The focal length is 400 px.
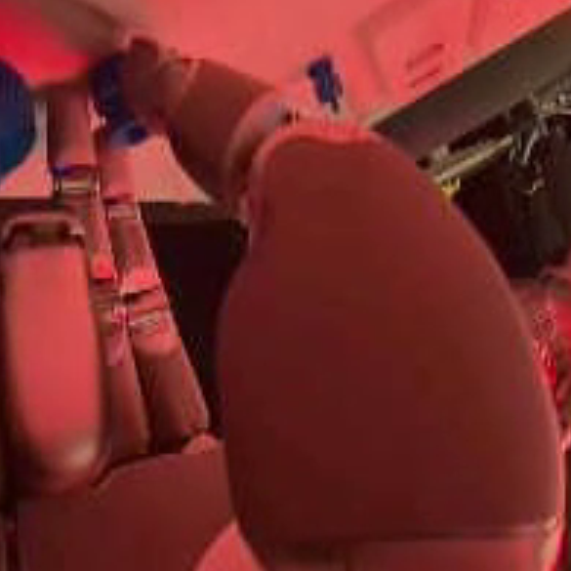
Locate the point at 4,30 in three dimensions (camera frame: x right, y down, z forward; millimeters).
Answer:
(-69, -50, 73)

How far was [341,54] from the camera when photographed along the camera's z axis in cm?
17.7

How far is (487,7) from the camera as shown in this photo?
0.608 ft

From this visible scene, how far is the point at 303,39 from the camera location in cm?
15.0

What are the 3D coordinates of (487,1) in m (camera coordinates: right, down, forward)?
(0.116, -0.118, 0.180)

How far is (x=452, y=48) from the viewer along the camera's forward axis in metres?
0.216

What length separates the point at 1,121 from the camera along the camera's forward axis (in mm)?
88

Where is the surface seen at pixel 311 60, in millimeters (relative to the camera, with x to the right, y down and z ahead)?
(14, -82, 170)

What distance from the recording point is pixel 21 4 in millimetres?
69

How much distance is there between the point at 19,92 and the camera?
90 millimetres

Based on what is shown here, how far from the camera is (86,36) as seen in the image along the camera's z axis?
9.1cm

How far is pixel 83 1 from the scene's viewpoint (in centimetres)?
7.9
